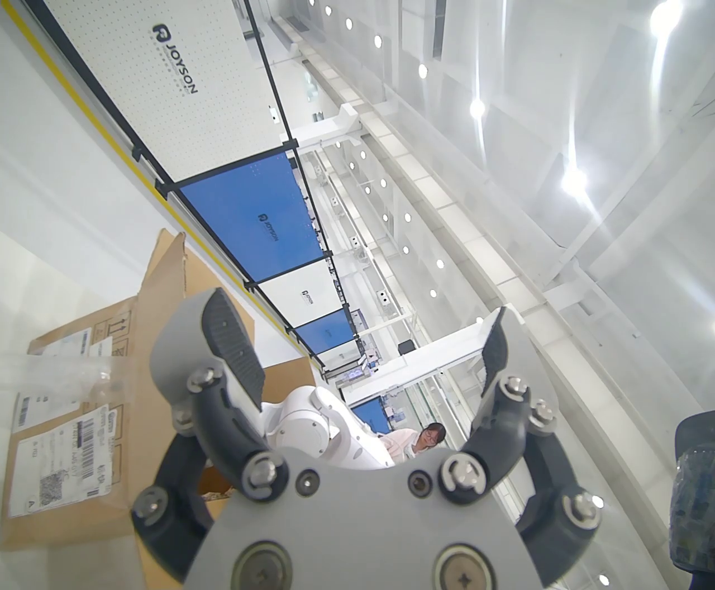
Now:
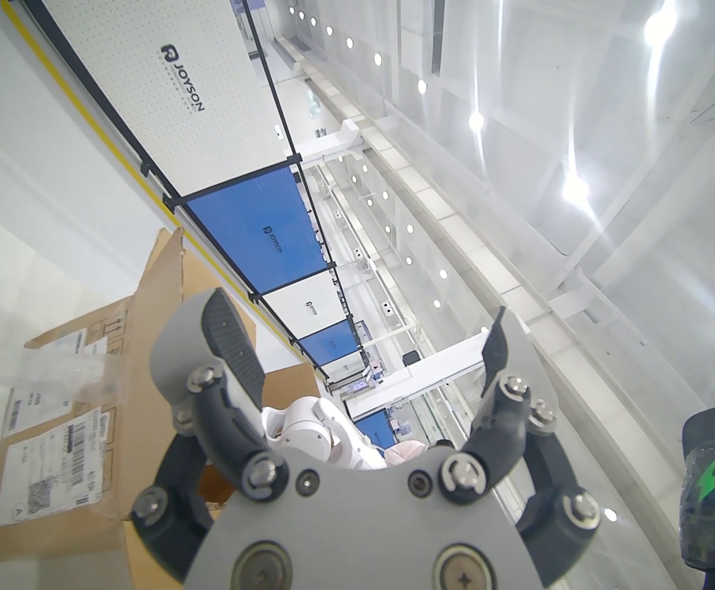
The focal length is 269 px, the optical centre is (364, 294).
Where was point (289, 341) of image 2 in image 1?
[284, 329]
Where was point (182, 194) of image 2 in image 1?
[175, 180]
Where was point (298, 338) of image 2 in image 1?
[294, 327]
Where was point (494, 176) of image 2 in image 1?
[493, 166]
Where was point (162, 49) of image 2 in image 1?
[153, 29]
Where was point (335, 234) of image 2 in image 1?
[332, 222]
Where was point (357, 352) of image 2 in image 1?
[353, 341]
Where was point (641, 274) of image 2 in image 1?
[636, 267]
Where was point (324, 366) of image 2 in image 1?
[320, 355]
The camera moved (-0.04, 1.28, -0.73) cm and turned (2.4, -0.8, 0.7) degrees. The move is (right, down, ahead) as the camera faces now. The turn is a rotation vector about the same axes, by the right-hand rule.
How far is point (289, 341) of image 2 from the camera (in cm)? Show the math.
Same point in image 1: (284, 329)
Lens distortion: small
Without the rotation = (284, 329) rotated by (-2.4, 0.8, -0.7) degrees = (288, 341)
Parallax in x = 288 − 289 = -1 px, too small to triangulate
Depth ≈ 445.2 cm
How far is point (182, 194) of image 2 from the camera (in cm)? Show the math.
Same point in image 1: (175, 180)
Lens distortion: too large to triangulate
Depth ≈ 218.8 cm
